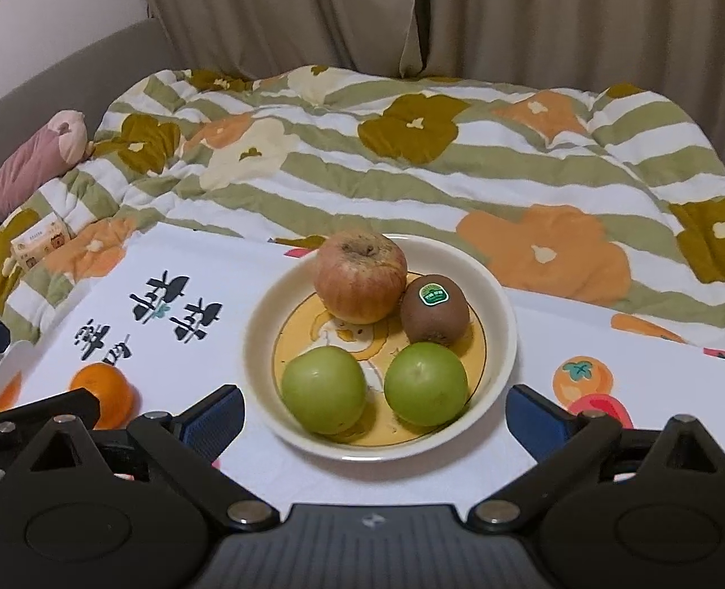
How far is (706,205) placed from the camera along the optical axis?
1.988 ft

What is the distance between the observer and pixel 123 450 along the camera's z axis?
80 mm

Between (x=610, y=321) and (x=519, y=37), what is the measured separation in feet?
3.495

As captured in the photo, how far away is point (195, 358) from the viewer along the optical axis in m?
0.348

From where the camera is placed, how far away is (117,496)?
0.178 ft

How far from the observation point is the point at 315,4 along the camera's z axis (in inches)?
44.38

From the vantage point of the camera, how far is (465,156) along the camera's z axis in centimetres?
77.9

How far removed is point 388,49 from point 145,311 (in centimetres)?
104.8

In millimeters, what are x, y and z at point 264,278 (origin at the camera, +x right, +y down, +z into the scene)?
(-96, -15, 404)

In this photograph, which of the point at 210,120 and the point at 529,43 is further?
the point at 210,120

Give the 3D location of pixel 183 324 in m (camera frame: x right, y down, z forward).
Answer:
(-0.172, 0.029, 0.378)

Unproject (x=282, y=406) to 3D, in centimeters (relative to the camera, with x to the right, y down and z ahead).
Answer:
(-5.7, 8.0, 28.8)

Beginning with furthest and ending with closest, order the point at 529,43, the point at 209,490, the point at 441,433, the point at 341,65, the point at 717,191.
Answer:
1. the point at 341,65
2. the point at 529,43
3. the point at 717,191
4. the point at 441,433
5. the point at 209,490

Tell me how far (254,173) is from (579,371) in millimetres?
815

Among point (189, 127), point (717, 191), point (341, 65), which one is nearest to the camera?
point (717, 191)

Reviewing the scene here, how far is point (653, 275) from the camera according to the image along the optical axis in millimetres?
533

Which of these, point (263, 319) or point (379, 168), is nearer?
point (263, 319)

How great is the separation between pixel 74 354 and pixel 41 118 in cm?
113.1

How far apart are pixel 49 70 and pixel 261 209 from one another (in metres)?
1.027

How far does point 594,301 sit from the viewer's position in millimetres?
543

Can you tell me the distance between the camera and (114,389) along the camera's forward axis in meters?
0.290

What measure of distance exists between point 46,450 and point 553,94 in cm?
121.4

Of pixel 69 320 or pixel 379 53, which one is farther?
pixel 379 53
